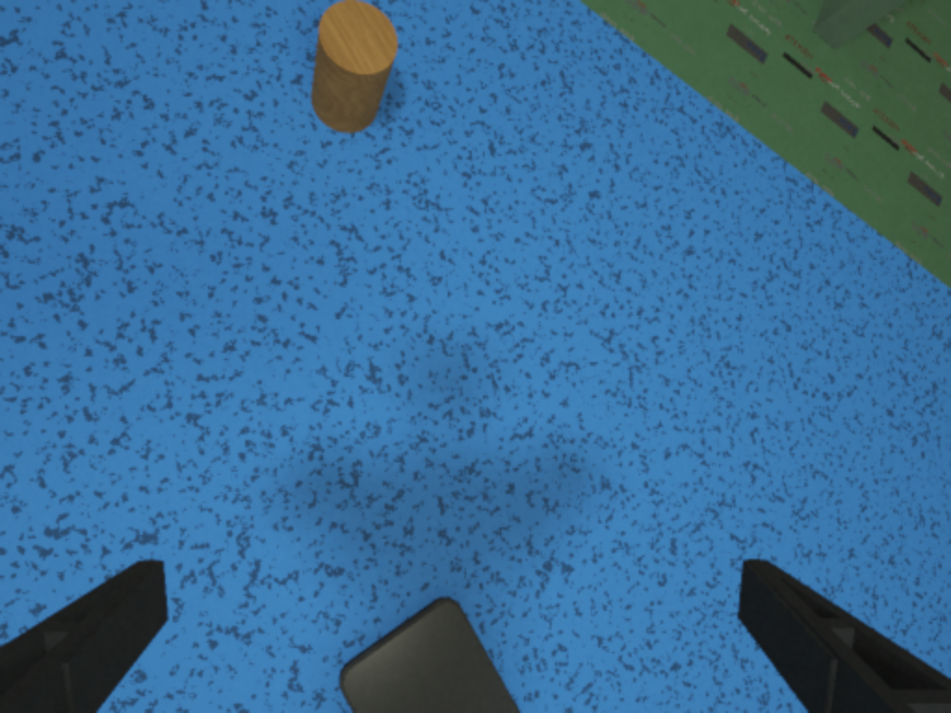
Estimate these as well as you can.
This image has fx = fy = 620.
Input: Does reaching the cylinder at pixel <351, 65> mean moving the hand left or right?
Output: left
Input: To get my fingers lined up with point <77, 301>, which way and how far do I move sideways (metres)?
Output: left by 0.191 metres
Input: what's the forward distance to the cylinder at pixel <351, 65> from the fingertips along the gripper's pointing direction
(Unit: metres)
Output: ~0.219 metres
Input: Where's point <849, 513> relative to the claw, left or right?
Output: right
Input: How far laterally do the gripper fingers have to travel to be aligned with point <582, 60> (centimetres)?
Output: right by 8.5 centimetres
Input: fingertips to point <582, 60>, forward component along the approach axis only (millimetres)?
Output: ~342 millimetres
